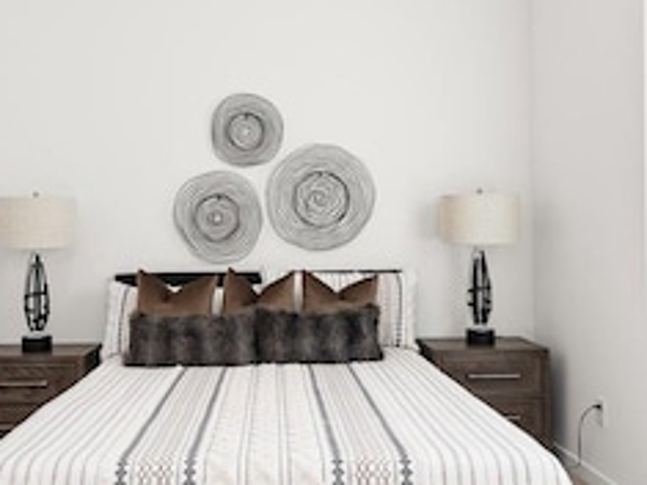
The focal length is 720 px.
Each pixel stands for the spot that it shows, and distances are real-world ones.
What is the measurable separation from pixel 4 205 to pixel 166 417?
1.69m

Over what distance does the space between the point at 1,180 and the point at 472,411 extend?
271 centimetres

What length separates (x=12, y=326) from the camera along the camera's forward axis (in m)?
3.69

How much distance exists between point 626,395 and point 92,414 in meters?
2.16

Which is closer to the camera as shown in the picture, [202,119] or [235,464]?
[235,464]

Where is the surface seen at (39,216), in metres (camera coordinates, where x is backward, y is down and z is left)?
(-3.29, -0.13, 1.35)

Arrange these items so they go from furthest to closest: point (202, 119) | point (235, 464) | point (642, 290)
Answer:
point (202, 119)
point (642, 290)
point (235, 464)

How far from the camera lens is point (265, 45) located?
385 cm

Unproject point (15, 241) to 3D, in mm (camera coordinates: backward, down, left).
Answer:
(-3275, -11, 1461)

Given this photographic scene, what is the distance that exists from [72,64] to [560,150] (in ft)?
8.40

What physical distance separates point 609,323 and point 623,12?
1.32 metres

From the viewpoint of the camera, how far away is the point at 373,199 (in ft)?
12.8

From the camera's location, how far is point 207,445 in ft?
6.07

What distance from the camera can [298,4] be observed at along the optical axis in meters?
3.87

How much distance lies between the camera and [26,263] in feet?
12.1

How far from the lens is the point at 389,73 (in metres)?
3.94

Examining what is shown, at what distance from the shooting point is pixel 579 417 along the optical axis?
11.5 ft

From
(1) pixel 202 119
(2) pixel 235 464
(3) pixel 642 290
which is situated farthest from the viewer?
(1) pixel 202 119

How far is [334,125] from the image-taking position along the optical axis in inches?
153

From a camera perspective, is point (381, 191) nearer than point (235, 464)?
No

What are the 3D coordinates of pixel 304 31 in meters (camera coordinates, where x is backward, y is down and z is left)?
(-3.87, -1.15, 0.12)

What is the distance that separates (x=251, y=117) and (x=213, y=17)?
0.58m
